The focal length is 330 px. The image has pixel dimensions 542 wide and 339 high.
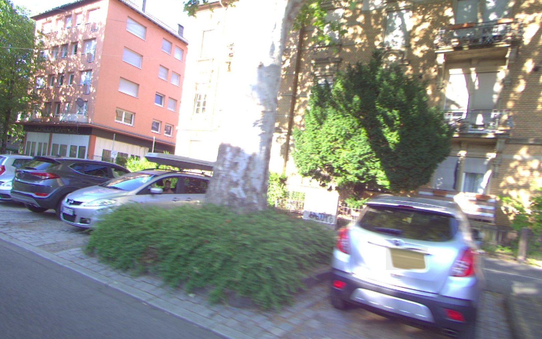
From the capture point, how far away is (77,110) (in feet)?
98.0

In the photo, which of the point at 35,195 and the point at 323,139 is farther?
the point at 323,139

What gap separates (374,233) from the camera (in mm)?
3975

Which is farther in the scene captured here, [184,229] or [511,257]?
[511,257]

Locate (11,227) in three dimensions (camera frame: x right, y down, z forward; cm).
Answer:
(-562, 121, 719)

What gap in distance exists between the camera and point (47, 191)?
8.35 meters

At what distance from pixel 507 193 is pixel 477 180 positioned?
135 cm

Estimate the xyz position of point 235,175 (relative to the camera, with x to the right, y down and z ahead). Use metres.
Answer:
(-0.66, 0.11, 6.14)

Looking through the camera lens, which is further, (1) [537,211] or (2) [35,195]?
(1) [537,211]

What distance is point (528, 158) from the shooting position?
13.4 meters

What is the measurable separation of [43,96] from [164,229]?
126 feet

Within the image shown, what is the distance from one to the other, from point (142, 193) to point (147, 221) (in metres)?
2.74

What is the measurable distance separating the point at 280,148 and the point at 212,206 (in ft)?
44.6

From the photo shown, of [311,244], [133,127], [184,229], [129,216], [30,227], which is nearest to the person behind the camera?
[184,229]

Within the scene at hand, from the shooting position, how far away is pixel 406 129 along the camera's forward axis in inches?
465

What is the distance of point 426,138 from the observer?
1128cm

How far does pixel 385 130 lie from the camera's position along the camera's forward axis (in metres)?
12.2

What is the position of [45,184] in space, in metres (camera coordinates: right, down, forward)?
(-5.61, 0.37, 8.32)

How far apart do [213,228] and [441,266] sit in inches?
109

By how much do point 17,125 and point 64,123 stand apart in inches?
604

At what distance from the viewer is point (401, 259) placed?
12.0 ft

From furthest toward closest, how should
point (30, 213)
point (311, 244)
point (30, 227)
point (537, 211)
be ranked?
point (537, 211), point (30, 213), point (30, 227), point (311, 244)

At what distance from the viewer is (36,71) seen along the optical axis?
98.8ft
